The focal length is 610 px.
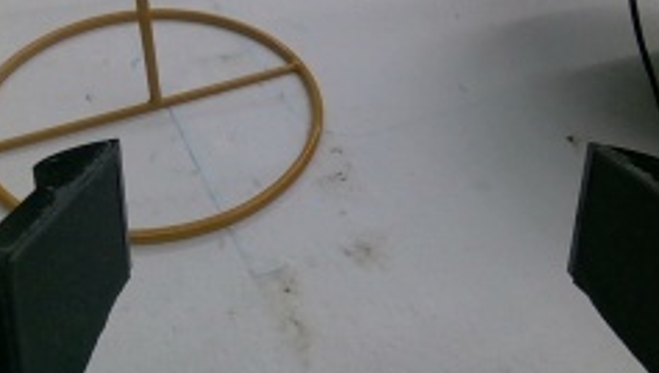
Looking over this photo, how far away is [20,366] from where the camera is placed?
6.6 centimetres

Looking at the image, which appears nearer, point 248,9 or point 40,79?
point 40,79

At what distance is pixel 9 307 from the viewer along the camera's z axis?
64 mm

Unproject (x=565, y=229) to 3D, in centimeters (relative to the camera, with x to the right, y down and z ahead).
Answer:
(9.8, 1.8, 25.8)

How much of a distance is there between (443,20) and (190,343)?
247 millimetres

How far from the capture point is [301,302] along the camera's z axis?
221mm

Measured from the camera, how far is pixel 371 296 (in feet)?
0.741

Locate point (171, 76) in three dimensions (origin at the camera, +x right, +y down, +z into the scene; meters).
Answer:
(-0.081, -0.056, 0.300)

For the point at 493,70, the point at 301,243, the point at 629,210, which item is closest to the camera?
the point at 629,210

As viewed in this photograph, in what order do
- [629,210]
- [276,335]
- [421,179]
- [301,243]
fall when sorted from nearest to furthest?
1. [629,210]
2. [276,335]
3. [301,243]
4. [421,179]

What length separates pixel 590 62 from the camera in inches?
13.58

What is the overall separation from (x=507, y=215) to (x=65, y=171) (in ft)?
0.681

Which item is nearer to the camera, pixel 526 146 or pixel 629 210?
pixel 629 210

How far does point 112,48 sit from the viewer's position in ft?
1.021

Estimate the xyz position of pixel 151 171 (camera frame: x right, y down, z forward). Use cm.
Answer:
(-7.7, -0.7, 25.6)

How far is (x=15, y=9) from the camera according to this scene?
1.078ft

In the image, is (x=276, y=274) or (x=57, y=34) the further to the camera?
(x=57, y=34)

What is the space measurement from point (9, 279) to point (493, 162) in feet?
0.799

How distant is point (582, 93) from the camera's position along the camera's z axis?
0.324 meters

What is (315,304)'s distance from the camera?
22.1cm

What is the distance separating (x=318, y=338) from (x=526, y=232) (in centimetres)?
10.1

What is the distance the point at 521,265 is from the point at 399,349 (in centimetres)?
6.4
